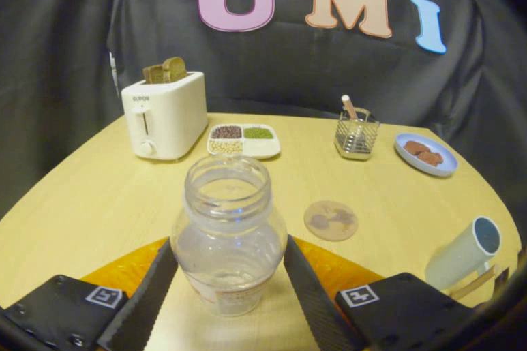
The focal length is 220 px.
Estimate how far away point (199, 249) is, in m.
0.103
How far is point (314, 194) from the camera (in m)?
0.334
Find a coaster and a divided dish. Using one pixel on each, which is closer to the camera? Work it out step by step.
Coaster: pixel (330, 221), depth ≈ 27.7 cm
Divided dish: pixel (243, 140), depth ≈ 46.5 cm
Compare the depths: 27.7 < 46.5
Closer: coaster
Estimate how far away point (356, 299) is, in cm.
6.0
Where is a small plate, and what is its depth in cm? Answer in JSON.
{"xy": [425, 155], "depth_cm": 43.2}
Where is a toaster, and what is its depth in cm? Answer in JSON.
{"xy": [165, 114], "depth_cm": 35.4}
